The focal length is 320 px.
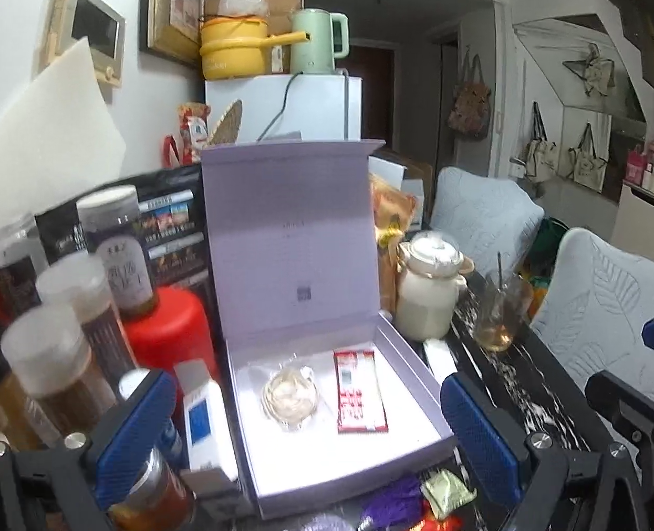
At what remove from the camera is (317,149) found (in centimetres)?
38.5

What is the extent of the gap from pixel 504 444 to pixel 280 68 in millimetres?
1267

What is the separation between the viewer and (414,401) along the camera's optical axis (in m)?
0.377

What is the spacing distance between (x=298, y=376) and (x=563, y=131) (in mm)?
2480

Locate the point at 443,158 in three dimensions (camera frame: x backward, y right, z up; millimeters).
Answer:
(-2942, 1162, 1062)

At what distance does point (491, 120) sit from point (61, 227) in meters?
2.226

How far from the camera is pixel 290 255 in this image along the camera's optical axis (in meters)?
0.409

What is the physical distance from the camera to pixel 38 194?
0.858 ft

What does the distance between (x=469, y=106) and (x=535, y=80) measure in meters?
0.547

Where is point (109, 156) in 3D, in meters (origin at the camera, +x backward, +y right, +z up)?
(-0.428, -0.359, 0.188)

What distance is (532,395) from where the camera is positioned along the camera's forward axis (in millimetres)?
374

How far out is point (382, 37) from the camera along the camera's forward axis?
2970 mm

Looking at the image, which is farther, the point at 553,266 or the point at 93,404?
the point at 553,266

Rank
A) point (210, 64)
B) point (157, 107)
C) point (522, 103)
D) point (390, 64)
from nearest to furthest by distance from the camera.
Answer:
point (157, 107)
point (210, 64)
point (522, 103)
point (390, 64)

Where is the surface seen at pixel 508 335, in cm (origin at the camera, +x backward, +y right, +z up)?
(-45.0, 29.2, -10.8)

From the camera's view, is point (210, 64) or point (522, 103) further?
point (522, 103)

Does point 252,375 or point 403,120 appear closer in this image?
point 252,375

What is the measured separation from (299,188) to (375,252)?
0.455 ft

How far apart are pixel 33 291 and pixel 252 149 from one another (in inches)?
10.82

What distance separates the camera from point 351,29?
276.5cm

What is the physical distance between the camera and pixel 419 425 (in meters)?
0.342

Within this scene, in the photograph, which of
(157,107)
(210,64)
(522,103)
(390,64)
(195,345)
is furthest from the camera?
(390,64)

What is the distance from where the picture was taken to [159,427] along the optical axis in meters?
0.085
